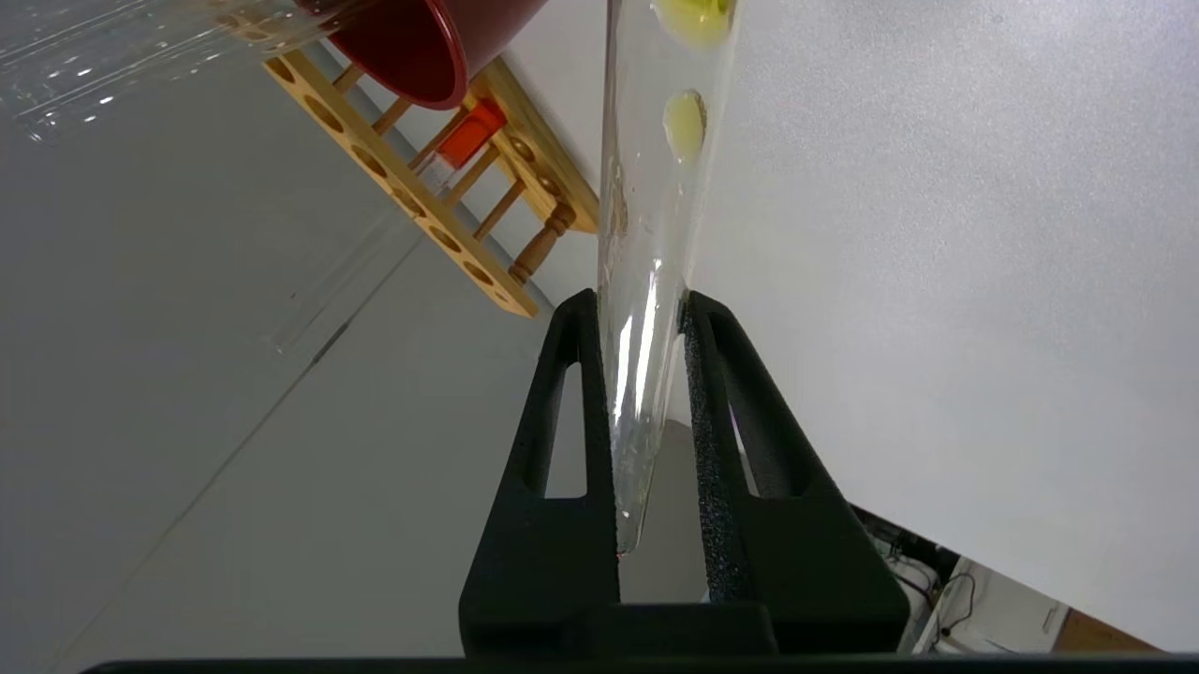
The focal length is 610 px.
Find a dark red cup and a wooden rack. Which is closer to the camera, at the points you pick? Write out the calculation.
Dark red cup: at (418, 43), depth: about 20.5 cm
Wooden rack: at (526, 151), depth: about 37.3 cm
Depths: 20.5 < 37.3
Answer: dark red cup
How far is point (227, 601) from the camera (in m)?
0.528
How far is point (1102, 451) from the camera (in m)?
0.281
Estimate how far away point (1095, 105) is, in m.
0.161
